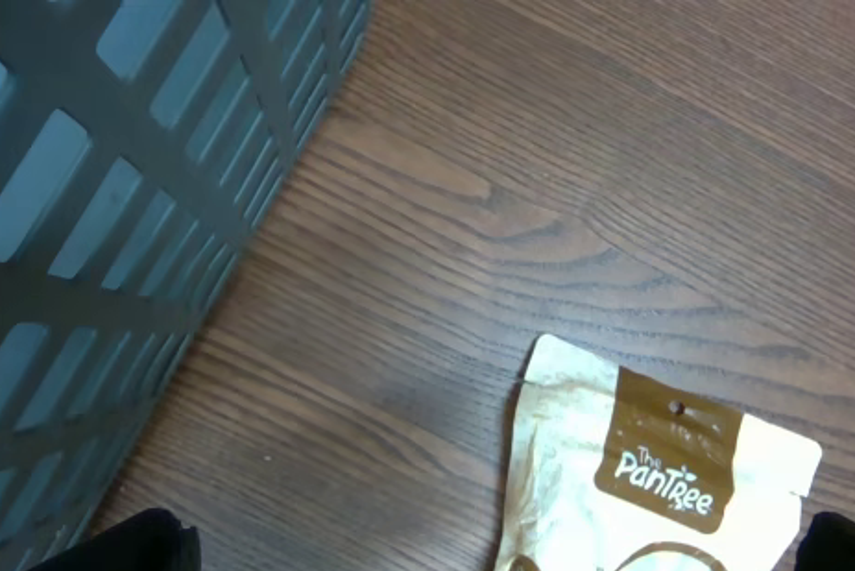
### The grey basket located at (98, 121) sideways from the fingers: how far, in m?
left 0.071 m

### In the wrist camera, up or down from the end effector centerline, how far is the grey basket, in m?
up 0.059 m

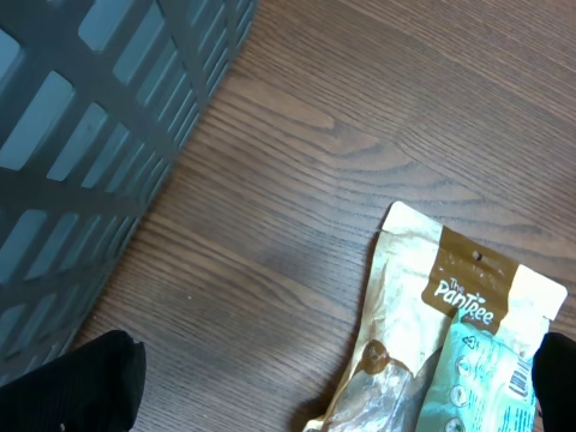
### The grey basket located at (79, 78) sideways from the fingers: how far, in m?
left 0.071 m

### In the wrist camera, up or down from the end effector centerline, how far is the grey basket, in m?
up 0.059 m

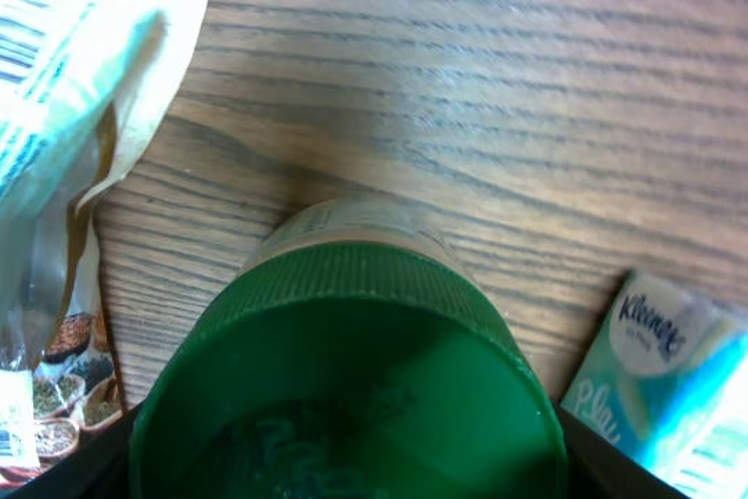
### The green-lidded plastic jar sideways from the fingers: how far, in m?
left 0.002 m

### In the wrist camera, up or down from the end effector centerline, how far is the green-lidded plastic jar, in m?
up 0.038 m

